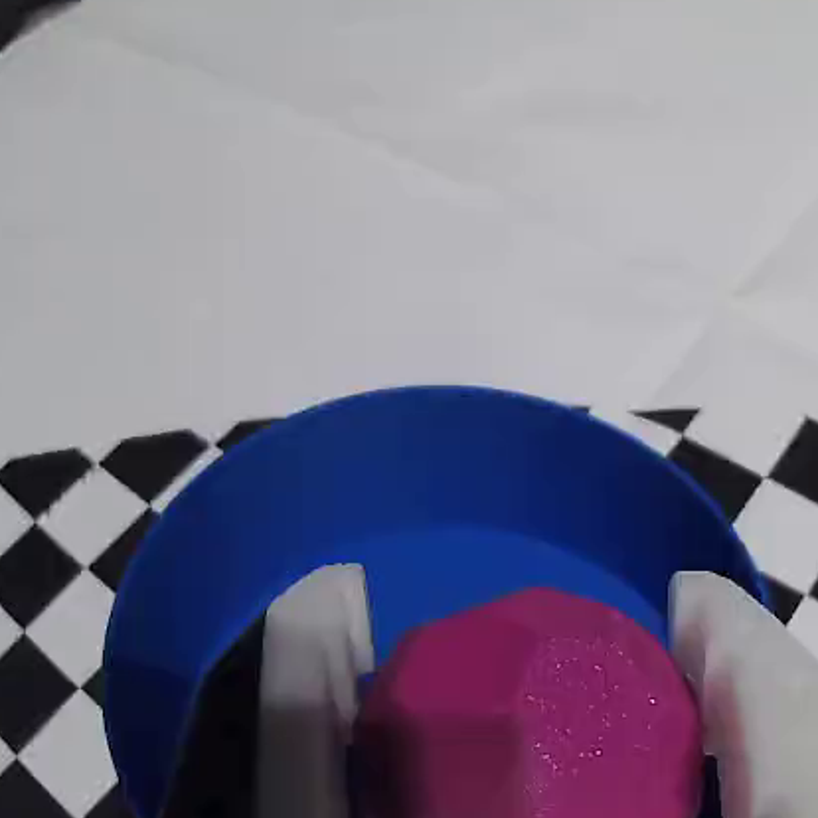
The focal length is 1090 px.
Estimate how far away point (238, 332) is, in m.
0.25
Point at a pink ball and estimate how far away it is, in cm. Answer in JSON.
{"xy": [528, 736], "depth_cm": 9.1}
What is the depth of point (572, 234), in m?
0.28
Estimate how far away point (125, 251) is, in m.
0.27
